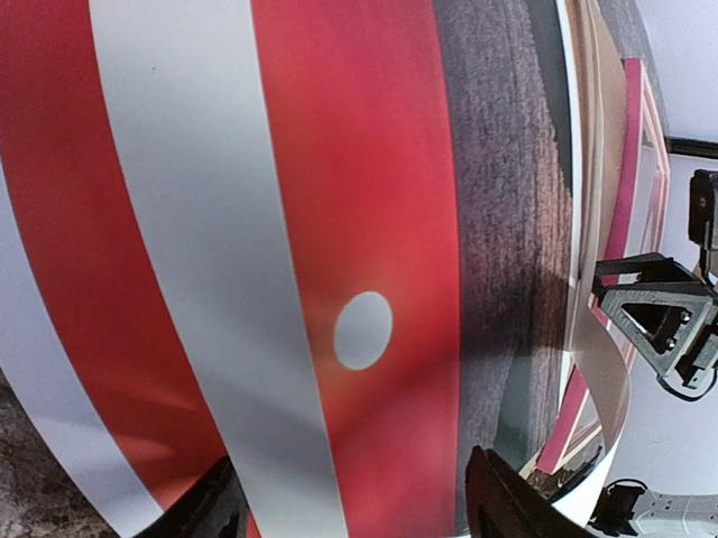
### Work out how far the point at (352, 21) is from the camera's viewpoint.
9.6 cm

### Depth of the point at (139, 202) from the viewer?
7.5 cm

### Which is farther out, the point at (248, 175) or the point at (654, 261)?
the point at (654, 261)

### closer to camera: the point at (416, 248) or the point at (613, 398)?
the point at (416, 248)

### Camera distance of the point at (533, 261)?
19.3 cm

